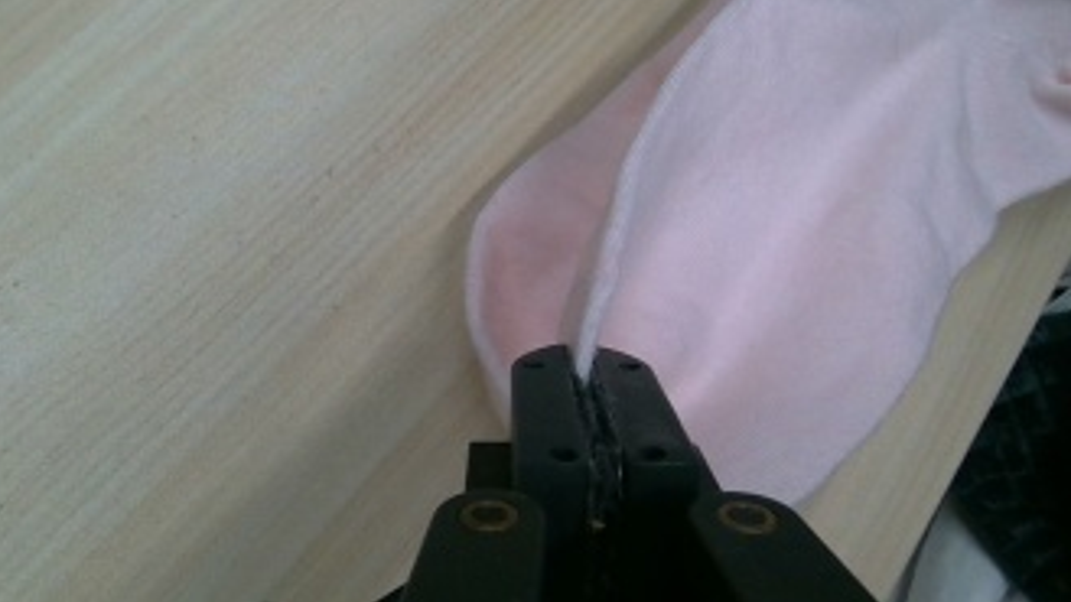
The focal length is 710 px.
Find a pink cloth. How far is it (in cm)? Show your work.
Pixel: (737, 232)
Opposite edges: (651, 59), (937, 315)
Size in pixels = √((937 - 651)² + (315 - 59)²) = 384 px
True size ≈ 8.6 cm
Distance from the camera = focal length × true size / size in pixels = 710 × 8.6 / 384 = 15.9 cm
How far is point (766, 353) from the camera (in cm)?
14.0
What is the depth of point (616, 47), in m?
0.17
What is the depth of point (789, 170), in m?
0.15
